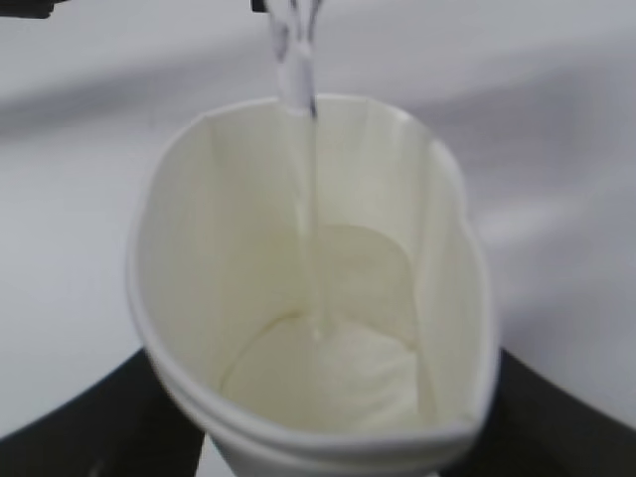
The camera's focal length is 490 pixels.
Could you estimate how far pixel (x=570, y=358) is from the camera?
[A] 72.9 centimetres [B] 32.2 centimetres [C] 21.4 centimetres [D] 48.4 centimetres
[C] 21.4 centimetres
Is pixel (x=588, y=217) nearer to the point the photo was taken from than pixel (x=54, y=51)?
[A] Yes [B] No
[A] Yes
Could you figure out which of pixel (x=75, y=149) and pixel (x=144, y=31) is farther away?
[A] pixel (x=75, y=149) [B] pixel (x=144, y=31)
[B] pixel (x=144, y=31)
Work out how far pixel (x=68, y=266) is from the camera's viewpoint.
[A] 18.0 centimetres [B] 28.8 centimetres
[B] 28.8 centimetres
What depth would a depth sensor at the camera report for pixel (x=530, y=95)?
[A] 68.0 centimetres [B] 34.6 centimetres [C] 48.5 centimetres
[B] 34.6 centimetres
